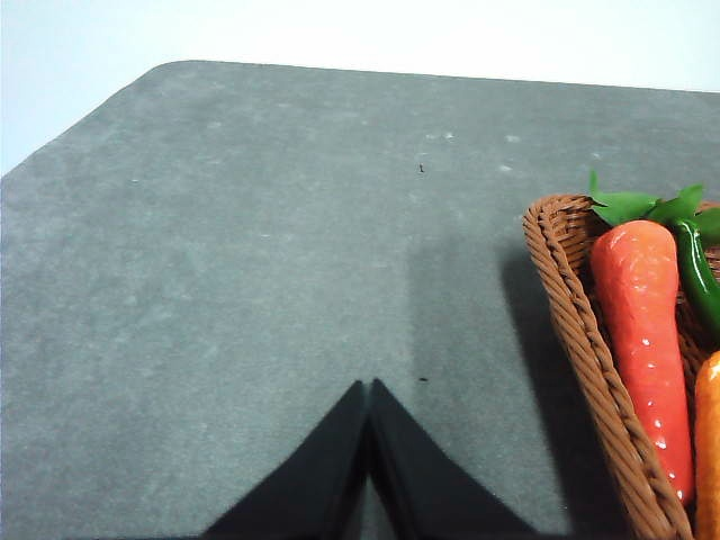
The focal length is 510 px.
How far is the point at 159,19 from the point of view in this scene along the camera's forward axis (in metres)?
0.684

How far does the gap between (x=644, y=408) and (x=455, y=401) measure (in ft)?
0.284

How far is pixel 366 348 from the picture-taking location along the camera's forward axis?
0.956ft

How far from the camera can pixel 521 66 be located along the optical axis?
69.6cm

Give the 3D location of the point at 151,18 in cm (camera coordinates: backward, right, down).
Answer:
(-68.4, -29.7, -33.4)

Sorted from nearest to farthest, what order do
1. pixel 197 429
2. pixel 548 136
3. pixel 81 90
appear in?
pixel 197 429
pixel 548 136
pixel 81 90

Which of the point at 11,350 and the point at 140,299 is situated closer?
the point at 11,350

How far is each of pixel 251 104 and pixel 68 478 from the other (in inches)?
18.26

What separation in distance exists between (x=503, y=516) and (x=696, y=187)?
28.9 cm

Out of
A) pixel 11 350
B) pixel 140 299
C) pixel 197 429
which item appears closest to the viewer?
pixel 197 429

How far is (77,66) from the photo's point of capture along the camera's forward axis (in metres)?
0.728

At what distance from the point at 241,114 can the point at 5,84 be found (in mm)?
444

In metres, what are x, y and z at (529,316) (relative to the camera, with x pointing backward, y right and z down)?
(-0.319, 0.097, 0.030)

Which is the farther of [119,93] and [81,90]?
[81,90]

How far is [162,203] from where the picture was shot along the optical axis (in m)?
0.406

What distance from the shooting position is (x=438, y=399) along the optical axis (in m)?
0.264

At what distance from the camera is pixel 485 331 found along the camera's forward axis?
307 millimetres

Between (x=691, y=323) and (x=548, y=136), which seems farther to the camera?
(x=548, y=136)

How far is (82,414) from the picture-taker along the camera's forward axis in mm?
247

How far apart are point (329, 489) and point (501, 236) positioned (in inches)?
13.18

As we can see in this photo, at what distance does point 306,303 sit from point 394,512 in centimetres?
24.1

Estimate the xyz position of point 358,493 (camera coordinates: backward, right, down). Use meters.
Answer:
(-0.101, -0.003, 0.044)

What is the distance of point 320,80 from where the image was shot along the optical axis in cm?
67.3
